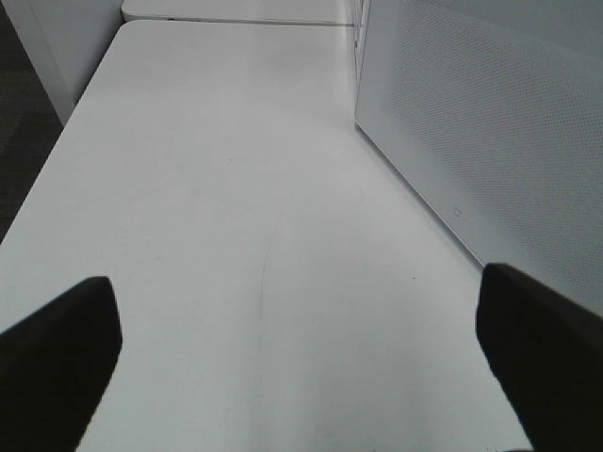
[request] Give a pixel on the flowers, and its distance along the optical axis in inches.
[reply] not found
